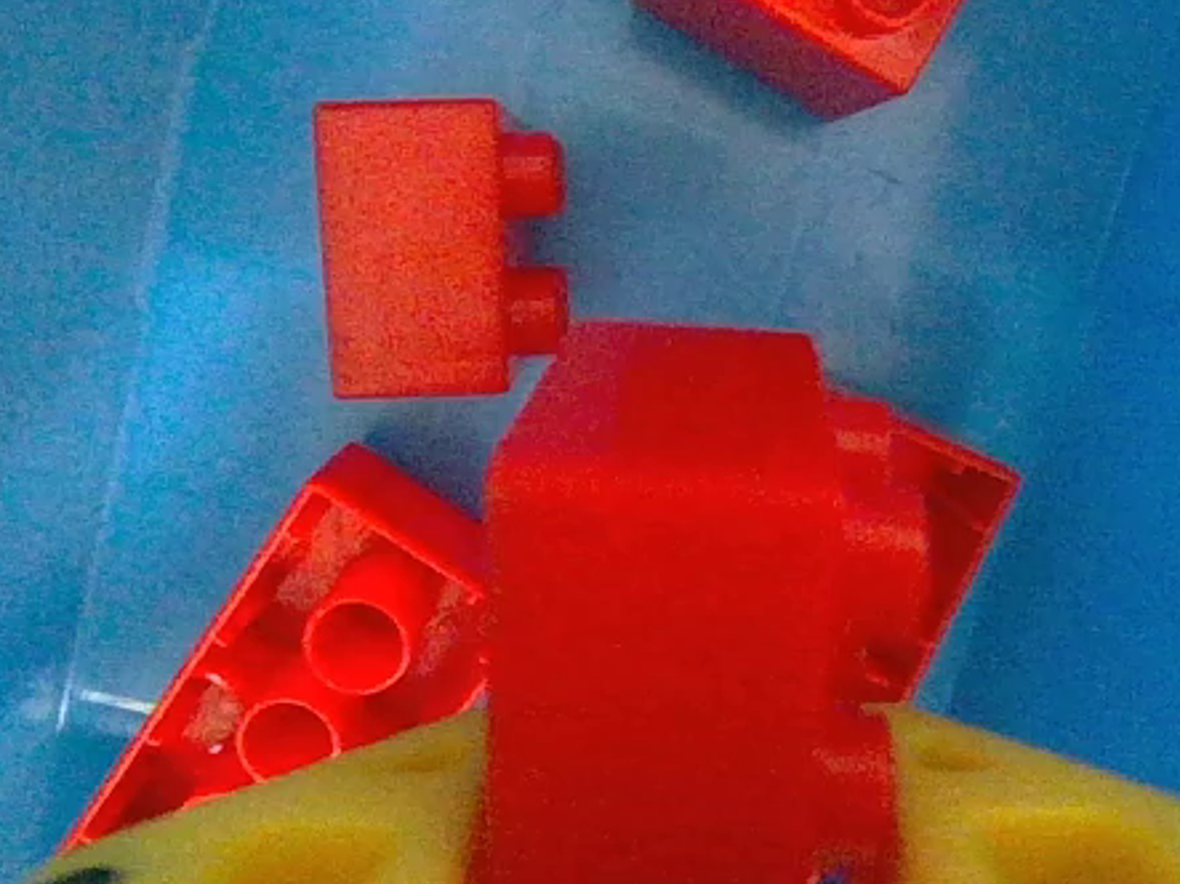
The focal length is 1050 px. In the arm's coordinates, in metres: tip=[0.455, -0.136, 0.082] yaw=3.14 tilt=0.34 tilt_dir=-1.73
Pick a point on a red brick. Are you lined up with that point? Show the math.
Red brick: at (680, 637)
Going straight down, the gripper lands at: (680, 764)
Offset right in the picture ≈ -0.001 m
Offset up in the picture ≈ 0.022 m
Picture right, in the arm's axes = (cos(yaw), sin(yaw)) = (cos(3.14), sin(3.14)) = (-1.000, 0.002)
Picture up, in the arm's axes = (-sin(yaw), cos(yaw)) = (-0.002, -1.000)
Move = offset right × picture right + offset up × picture up = -0.001 × (-1.000, 0.002) + 0.022 × (-0.002, -1.000) = (0.001, -0.022) m
New position = tip + move = (0.455, -0.136) + (0.001, -0.022) = (0.456, -0.158) m
Distance to move = √(0.001² + (-0.022)²) = 0.022 m
Lined up (within 0.02 m)? 0.022 ≥ 0.02, so no
